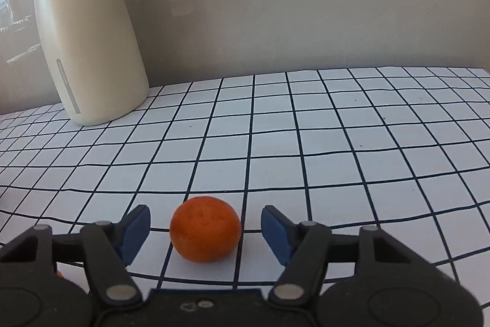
[request] To get to the smooth orange fruit at pixel (205, 226), which way along the depth axis does the cream thermos jug move, closer to the camera or farther from it?
[reply] closer
[request] Would a person carrying the cream thermos jug over to the smooth orange fruit at pixel (205, 226) have to move it toward the right or the left side of the photo?
[reply] right
[request] I need to know whether the smooth orange fruit at pixel (205, 226) is too wide for fingers that open to 2 cm. Is it?
[reply] yes
[request] Vertically in the frame, which direction is the cream thermos jug from the smooth orange fruit at pixel (205, 226): down or up?
[reply] up
